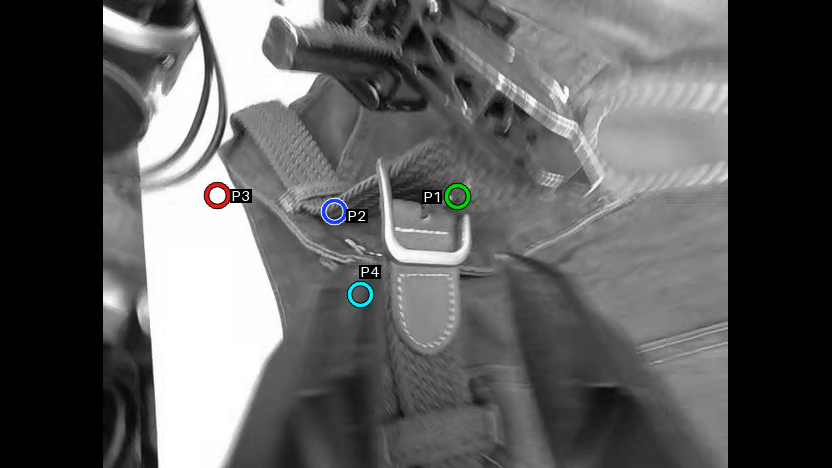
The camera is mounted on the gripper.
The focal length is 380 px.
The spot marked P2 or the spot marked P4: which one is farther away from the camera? spot marked P2
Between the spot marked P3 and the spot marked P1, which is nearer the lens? spot marked P1
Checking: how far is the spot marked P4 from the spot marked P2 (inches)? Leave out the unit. 5.8
